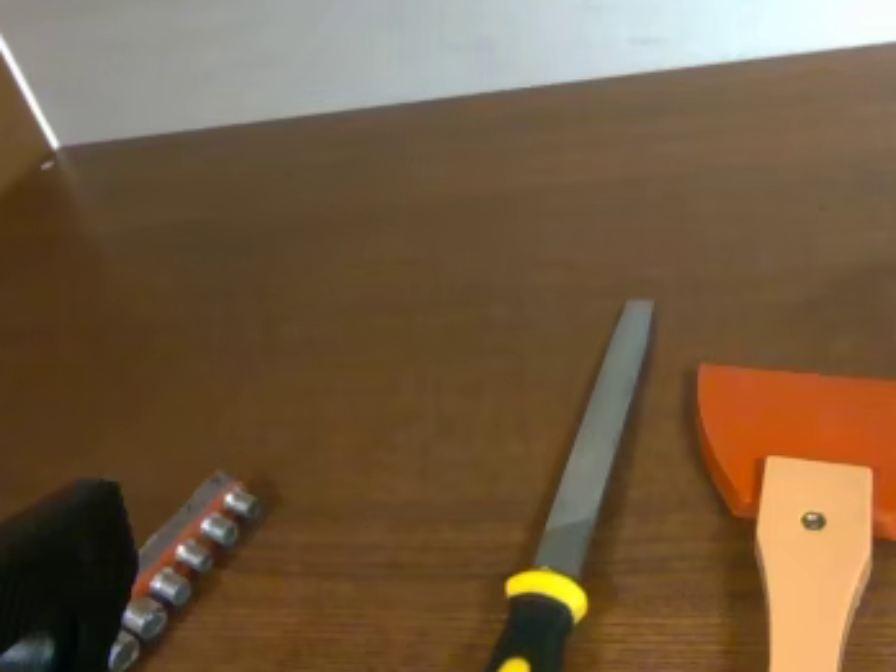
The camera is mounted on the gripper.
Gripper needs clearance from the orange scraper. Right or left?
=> Left
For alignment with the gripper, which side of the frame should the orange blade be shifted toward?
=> Left
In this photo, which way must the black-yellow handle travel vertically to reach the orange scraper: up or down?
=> Up
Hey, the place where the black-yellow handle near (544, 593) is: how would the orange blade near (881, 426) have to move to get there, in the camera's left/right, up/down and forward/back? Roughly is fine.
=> 121 mm left; 42 mm down; 40 mm back
